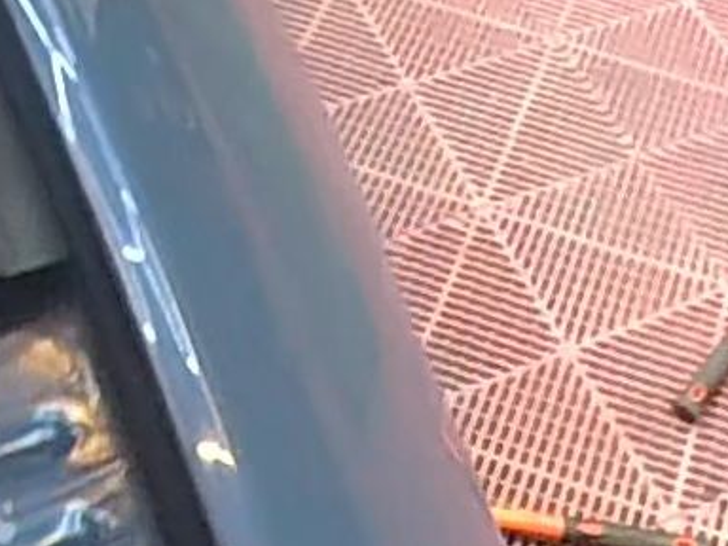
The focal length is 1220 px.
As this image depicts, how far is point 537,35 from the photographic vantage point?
5.044 feet

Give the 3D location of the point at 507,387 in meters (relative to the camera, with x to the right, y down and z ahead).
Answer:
(0.145, 0.115, 1.221)

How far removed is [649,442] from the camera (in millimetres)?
1187

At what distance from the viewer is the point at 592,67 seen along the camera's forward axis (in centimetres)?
149.6

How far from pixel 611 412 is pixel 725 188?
33.0cm

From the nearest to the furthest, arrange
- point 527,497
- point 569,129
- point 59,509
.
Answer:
point 59,509 → point 527,497 → point 569,129

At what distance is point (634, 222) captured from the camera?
1343mm

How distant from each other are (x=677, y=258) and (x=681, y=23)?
0.377 metres

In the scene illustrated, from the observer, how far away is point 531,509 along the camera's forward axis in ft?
3.744

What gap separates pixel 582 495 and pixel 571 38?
0.636 metres

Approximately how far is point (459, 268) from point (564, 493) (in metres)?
0.279

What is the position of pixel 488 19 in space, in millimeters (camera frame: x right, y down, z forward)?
(161, -327, 1551)

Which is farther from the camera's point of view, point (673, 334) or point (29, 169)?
point (673, 334)

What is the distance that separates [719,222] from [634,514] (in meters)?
0.376

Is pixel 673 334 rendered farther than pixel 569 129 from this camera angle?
No

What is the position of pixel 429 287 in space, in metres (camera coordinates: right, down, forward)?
(0.070, 0.015, 1.282)

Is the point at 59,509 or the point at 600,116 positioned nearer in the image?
the point at 59,509

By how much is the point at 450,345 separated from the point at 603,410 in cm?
16.7

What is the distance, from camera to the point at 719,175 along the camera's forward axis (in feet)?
4.536

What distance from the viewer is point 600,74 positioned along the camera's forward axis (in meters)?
1.482

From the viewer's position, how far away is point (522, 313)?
127.4 cm

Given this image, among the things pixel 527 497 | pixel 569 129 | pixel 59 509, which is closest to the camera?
pixel 59 509

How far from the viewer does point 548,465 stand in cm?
117.2
